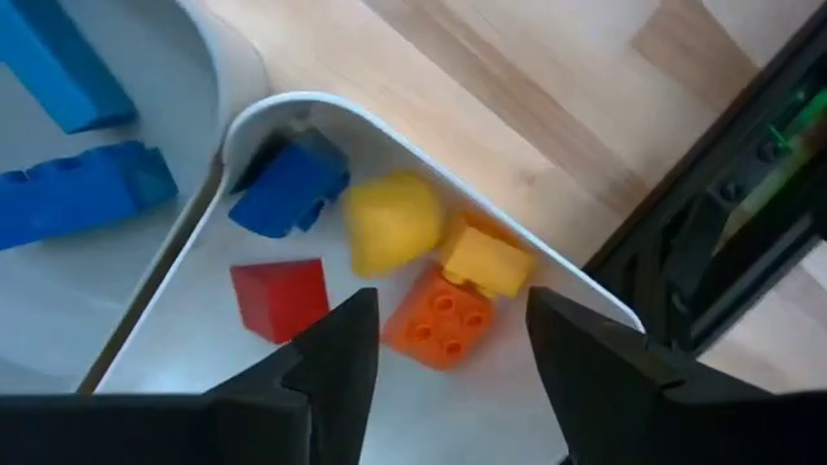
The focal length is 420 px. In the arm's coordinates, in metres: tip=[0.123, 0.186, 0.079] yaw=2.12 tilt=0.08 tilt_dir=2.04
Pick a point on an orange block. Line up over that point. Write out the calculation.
Orange block: at (437, 324)
Where the gripper would land: (439, 228)
Error right in the picture ~ 0.000 m
Error up in the picture ~ -0.048 m
Picture right, in the arm's axes = (cos(yaw), sin(yaw)) = (cos(2.12), sin(2.12)) = (-0.522, 0.853)
Picture up, in the arm's axes = (-sin(yaw), cos(yaw)) = (-0.853, -0.522)
Move = error right * picture right + error up * picture up = 0.000 * (-0.522, 0.853) + (-0.048) * (-0.853, -0.522) = (0.041, 0.025) m
Goal = tip + move = (0.123, 0.186) + (0.041, 0.025) = (0.164, 0.211) m
Distance to move = sqrt(0.041**2 + 0.025**2) = 0.048 m
Already lined up (within 0.02 m)? 0.048 >= 0.02, so no
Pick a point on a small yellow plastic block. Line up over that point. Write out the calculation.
Small yellow plastic block: at (394, 213)
Where the gripper would land: (439, 228)
Error right in the picture ~ -0.018 m
Error up in the picture ~ 0.010 m
Picture right, in the arm's axes = (cos(yaw), sin(yaw)) = (cos(2.12), sin(2.12)) = (-0.522, 0.853)
Picture up, in the arm's axes = (-sin(yaw), cos(yaw)) = (-0.853, -0.522)
Move = error right * picture right + error up * picture up = -0.018 * (-0.522, 0.853) + 0.010 * (-0.853, -0.522) = (0.001, -0.021) m
Goal = tip + move = (0.123, 0.186) + (0.001, -0.021) = (0.124, 0.165) m
Distance to move = sqrt(0.001**2 + (-0.021)**2) = 0.021 m
Already lined up (within 0.02 m)? 0.021 >= 0.02, so no
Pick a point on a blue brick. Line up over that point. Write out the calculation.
Blue brick: at (53, 60)
Where the gripper would land: (439, 228)
Error right in the picture ~ -0.122 m
Error up in the picture ~ 0.061 m
Picture right, in the arm's axes = (cos(yaw), sin(yaw)) = (cos(2.12), sin(2.12)) = (-0.522, 0.853)
Picture up, in the arm's axes = (-sin(yaw), cos(yaw)) = (-0.853, -0.522)
Move = error right * picture right + error up * picture up = -0.122 * (-0.522, 0.853) + 0.061 * (-0.853, -0.522) = (0.012, -0.136) m
Goal = tip + move = (0.123, 0.186) + (0.012, -0.136) = (0.135, 0.050) m
Distance to move = sqrt(0.012**2 + (-0.136)**2) = 0.137 m
Already lined up (within 0.02 m)? 0.137 >= 0.02, so no
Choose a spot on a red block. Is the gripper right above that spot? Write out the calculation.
Red block: at (279, 288)
Where the gripper would land: (439, 228)
Error right in the picture ~ -0.068 m
Error up in the picture ~ -0.030 m
Picture right, in the arm's axes = (cos(yaw), sin(yaw)) = (cos(2.12), sin(2.12)) = (-0.522, 0.853)
Picture up, in the arm's axes = (-sin(yaw), cos(yaw)) = (-0.853, -0.522)
Move = error right * picture right + error up * picture up = -0.068 * (-0.522, 0.853) + (-0.030) * (-0.853, -0.522) = (0.061, -0.042) m
Goal = tip + move = (0.123, 0.186) + (0.061, -0.042) = (0.184, 0.144) m
Distance to move = sqrt(0.061**2 + (-0.042)**2) = 0.074 m
Lined up (within 0.02 m)? 0.074 >= 0.02, so no
